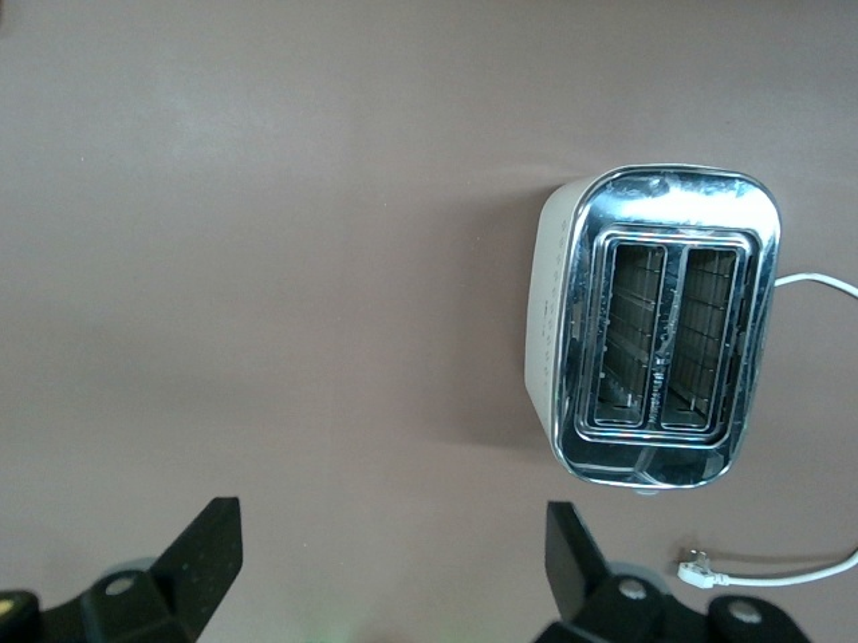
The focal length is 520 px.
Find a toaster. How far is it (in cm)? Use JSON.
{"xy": [657, 255], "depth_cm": 38.7}
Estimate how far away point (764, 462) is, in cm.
59.5
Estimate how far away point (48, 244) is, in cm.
56.8
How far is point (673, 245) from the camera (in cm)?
37.2
